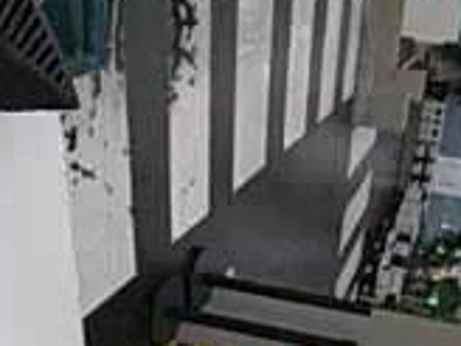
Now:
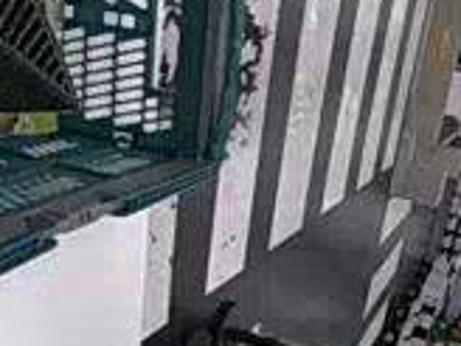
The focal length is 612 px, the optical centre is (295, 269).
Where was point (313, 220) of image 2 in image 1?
[276, 158]
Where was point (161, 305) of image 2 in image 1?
[127, 257]
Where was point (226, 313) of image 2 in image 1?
[196, 259]
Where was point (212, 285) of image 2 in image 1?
[177, 232]
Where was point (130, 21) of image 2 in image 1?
out of view
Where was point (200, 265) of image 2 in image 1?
[163, 213]
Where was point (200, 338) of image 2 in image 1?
[173, 286]
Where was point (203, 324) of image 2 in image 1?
[175, 271]
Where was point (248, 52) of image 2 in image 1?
out of view
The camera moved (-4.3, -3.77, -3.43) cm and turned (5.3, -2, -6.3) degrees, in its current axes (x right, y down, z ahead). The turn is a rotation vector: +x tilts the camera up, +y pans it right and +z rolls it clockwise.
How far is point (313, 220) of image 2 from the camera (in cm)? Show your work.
Same point in image 1: (276, 158)
Lens distortion: small
With the camera's turn undone = (276, 158) rotated by (-5.3, 2, 6.3) degrees = (306, 215)
Disparity in x = 306 - 313 = -7 px, too small to triangulate
Estimated depth ~ 416.0 cm
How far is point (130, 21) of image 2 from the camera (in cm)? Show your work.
Same point in image 1: out of view, so can't triangulate
Estimated depth ~ 44.9 cm
